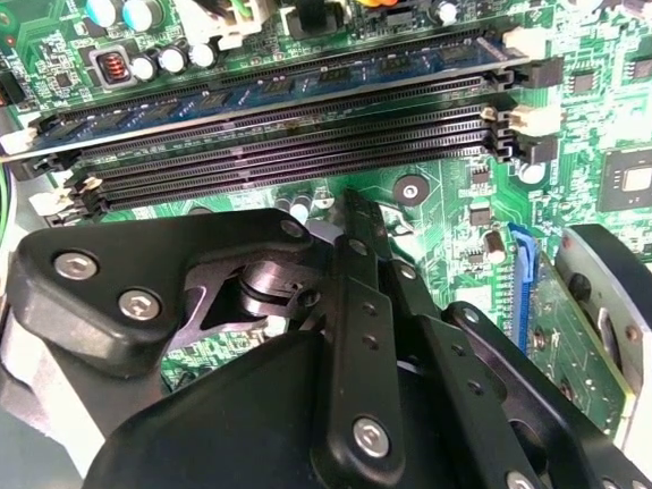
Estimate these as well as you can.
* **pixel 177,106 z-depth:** 12.2 cm.
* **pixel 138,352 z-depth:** 6.9 cm.
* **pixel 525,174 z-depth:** 14.4 cm.
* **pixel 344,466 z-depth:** 6.0 cm.
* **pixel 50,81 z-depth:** 13.9 cm.
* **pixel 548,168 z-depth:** 14.5 cm.
